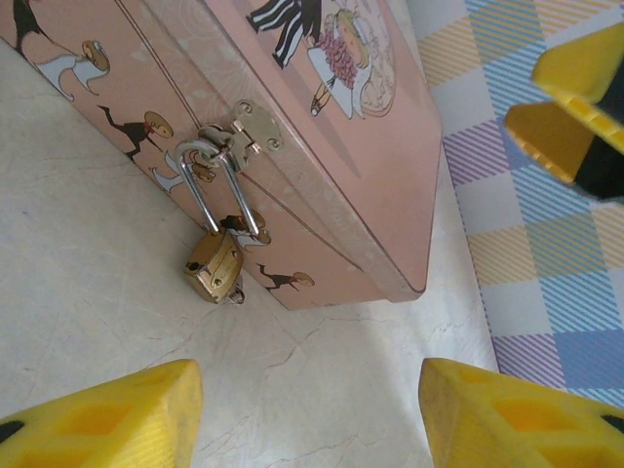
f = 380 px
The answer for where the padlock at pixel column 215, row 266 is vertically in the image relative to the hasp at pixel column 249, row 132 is down.
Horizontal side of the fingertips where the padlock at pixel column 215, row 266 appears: left
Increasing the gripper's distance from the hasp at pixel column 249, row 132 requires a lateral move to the right.
